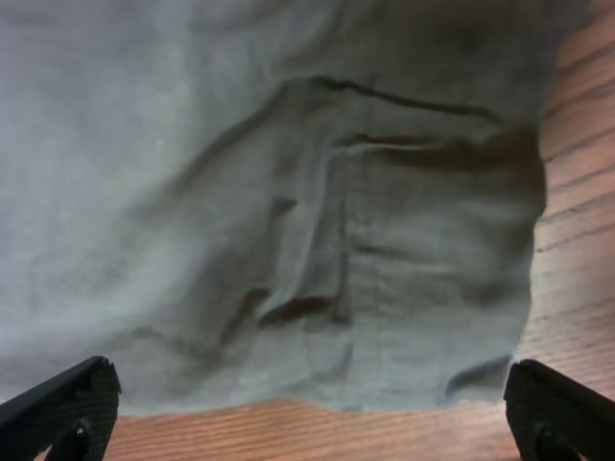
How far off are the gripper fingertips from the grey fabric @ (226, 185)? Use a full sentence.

The separation between the fingertips and the grey fabric measures 2.5 inches.

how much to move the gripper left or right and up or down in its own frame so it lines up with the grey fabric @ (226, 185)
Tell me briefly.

It's 1.0 inches to the left and 1.2 inches up.

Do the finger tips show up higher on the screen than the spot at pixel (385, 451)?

Yes.

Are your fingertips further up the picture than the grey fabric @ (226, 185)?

No.

